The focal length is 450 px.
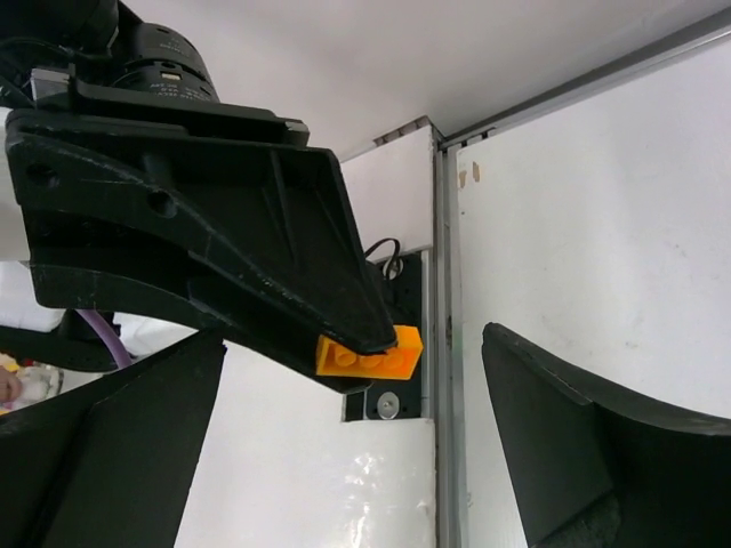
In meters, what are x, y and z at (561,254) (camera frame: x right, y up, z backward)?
(0.196, 0.023, -0.454)

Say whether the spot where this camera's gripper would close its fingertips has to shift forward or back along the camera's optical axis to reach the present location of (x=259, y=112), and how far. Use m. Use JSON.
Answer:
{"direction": "forward", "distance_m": 0.022}

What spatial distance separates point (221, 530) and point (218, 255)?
0.607 meters

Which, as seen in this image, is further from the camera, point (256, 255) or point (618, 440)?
point (256, 255)

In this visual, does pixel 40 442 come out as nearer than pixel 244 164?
Yes

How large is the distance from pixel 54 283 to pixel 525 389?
15.7 centimetres

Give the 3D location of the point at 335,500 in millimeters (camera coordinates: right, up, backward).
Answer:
(-37, -255, -512)

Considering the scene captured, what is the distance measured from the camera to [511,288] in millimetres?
475

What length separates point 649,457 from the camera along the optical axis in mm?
61

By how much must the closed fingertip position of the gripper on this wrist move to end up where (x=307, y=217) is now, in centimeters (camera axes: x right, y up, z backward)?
(-1.7, 4.1, -1.8)

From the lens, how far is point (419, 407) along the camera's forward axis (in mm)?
485

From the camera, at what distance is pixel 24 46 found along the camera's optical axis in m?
0.177

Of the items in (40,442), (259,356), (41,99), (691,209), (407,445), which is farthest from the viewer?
(259,356)

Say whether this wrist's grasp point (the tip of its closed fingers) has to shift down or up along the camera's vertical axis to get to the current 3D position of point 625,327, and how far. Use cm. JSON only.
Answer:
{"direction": "down", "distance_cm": 2.5}

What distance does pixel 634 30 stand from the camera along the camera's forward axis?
1.718ft

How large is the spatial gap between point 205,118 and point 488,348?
12.5 cm

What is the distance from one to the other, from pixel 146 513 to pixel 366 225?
56.1 cm

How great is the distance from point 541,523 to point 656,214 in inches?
15.82

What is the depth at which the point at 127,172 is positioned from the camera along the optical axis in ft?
0.436

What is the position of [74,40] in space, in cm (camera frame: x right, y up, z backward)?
(-11.8, 9.5, -17.9)

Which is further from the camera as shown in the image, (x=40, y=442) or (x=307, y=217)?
(x=307, y=217)

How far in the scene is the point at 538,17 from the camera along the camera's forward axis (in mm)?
510

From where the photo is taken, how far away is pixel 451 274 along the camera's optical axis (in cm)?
52.9

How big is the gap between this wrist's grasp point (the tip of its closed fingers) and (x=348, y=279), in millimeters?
19

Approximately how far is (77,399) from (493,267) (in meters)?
0.455

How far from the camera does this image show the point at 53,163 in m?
0.128

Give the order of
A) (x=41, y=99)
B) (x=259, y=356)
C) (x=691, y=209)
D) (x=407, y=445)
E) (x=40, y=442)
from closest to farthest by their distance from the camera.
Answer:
(x=40, y=442) < (x=41, y=99) < (x=691, y=209) < (x=407, y=445) < (x=259, y=356)
